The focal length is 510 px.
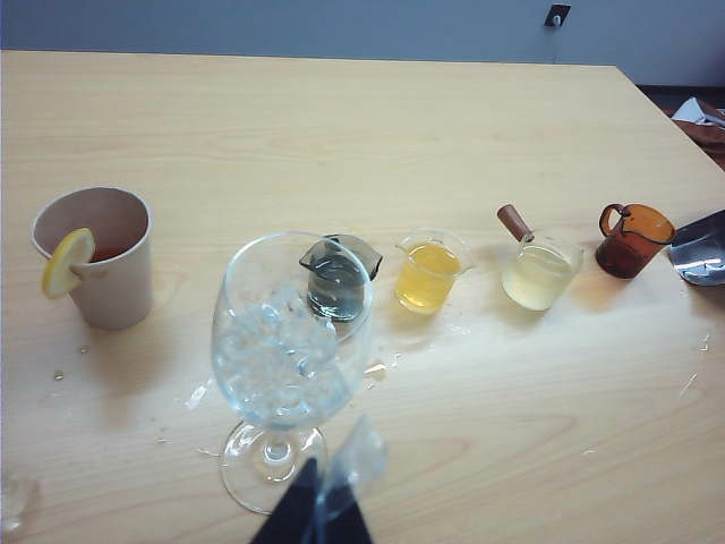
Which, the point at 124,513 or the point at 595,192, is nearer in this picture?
the point at 124,513

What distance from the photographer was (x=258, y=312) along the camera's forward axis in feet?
0.757

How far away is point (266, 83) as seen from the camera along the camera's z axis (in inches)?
26.59

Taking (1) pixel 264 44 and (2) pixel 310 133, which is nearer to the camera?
(2) pixel 310 133

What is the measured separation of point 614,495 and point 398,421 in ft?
0.580

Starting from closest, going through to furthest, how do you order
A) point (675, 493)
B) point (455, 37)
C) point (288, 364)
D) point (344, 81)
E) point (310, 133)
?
point (288, 364), point (675, 493), point (310, 133), point (344, 81), point (455, 37)

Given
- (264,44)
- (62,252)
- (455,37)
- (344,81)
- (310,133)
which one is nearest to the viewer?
(62,252)

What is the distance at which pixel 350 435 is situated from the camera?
0.391 m

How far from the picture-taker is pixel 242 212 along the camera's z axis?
1.702 ft

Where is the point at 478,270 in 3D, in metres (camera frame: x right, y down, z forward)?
(0.110, -0.003, 0.532)

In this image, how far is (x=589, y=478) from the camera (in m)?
0.407

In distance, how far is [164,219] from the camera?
0.492 m

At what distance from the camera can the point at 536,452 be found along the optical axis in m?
0.412

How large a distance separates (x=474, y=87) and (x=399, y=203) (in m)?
0.308

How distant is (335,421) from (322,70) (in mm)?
515

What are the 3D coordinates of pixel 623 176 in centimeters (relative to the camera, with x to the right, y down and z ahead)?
(34.0, -13.2, 70.0)

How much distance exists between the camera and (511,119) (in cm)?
73.6

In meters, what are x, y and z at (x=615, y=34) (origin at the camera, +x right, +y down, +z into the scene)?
(1.085, -1.064, 2.302)

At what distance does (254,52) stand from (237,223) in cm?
146.1

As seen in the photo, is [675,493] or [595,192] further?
[595,192]

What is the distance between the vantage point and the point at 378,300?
1.577ft

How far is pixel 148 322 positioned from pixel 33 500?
0.474ft

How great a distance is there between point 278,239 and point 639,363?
1.333ft
